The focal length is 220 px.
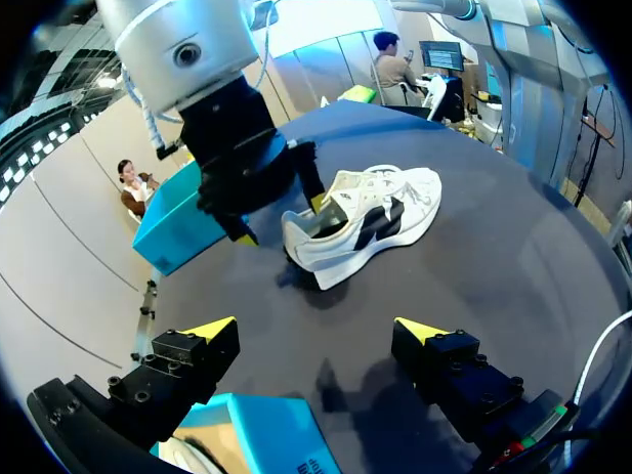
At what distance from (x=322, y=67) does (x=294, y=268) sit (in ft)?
7.328

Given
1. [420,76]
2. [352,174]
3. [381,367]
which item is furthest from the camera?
[420,76]

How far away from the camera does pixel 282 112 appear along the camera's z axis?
6.928ft

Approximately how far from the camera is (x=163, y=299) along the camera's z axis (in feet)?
1.456

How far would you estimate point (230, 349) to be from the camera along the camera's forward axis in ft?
0.301

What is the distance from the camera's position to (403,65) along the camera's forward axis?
1347 millimetres

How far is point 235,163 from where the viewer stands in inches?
5.25

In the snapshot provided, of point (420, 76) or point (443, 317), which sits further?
point (420, 76)

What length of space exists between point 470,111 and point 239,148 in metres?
3.016

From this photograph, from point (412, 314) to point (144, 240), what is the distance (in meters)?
0.577

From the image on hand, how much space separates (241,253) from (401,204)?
1.092ft

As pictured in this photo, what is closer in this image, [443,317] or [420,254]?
[443,317]

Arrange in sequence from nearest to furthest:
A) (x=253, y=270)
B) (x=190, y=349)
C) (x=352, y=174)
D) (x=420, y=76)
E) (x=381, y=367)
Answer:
(x=190, y=349), (x=381, y=367), (x=352, y=174), (x=253, y=270), (x=420, y=76)

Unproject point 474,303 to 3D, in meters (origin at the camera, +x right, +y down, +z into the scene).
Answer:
(0.212, 0.088, 0.222)

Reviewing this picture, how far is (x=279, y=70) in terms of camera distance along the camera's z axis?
1764 mm

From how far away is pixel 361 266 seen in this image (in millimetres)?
317

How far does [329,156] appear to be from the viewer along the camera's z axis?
0.591m

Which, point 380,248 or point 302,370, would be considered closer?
point 302,370

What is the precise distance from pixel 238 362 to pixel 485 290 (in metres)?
0.382

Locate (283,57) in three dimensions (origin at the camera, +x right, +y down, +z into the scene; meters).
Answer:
(-0.331, -1.804, 1.607)

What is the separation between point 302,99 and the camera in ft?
6.569

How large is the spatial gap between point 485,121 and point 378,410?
93.71 inches

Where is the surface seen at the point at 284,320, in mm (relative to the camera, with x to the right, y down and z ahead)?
(-48, 128, 310)
